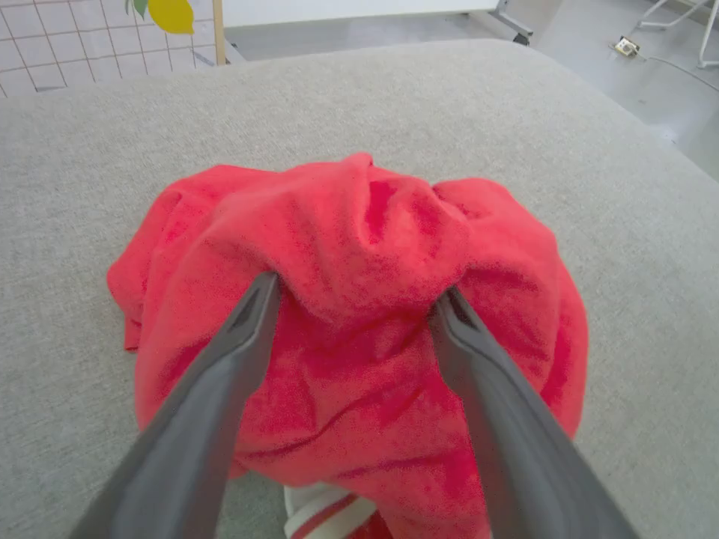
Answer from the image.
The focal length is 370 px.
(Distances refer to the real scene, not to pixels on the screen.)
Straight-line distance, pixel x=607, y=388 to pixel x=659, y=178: 10.3 inches.
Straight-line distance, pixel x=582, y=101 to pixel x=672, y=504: 15.8 inches.
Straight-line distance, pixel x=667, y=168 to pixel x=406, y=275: 16.5 inches.
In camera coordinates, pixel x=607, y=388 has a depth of 8.2 inches.
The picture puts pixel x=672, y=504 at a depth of 7.4 inches.
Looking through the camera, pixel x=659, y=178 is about 14.0 inches away.
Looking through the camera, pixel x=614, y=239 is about 11.0 inches away.
